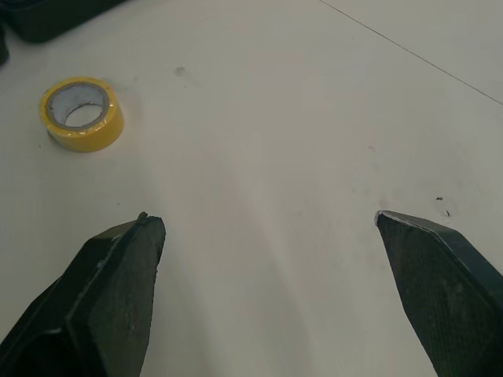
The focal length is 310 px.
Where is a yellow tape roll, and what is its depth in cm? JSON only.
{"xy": [72, 93], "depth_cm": 20.4}
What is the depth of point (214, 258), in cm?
17.6
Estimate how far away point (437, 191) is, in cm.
21.1
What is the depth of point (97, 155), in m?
0.199
